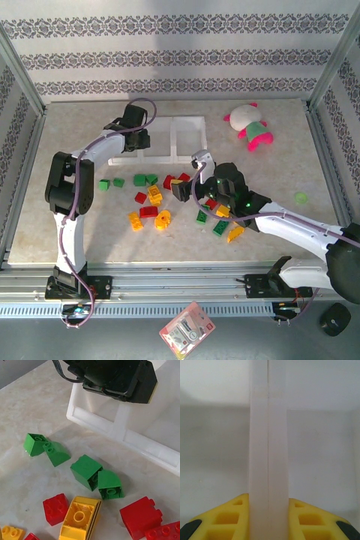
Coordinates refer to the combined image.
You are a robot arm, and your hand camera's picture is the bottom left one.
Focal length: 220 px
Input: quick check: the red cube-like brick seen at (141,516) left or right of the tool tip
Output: Right for the red cube-like brick seen at (141,516).
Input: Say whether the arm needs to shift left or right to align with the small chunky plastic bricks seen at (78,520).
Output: The small chunky plastic bricks seen at (78,520)? left.
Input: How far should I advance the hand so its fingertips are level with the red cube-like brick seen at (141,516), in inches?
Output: I'd say 4.9 in.
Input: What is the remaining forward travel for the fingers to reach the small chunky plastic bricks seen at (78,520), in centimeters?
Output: Approx. 12.7 cm.
